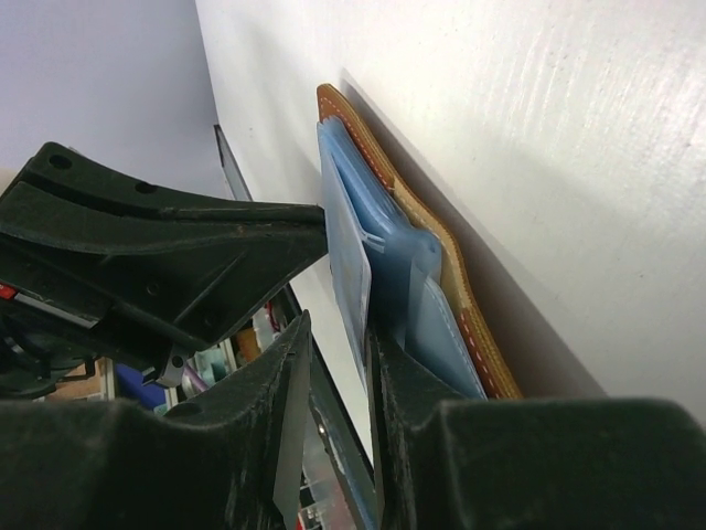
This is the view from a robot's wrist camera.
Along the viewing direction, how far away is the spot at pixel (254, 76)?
29.2 cm

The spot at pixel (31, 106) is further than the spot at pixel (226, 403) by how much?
47.0 cm

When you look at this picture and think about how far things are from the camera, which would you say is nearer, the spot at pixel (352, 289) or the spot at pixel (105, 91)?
the spot at pixel (352, 289)

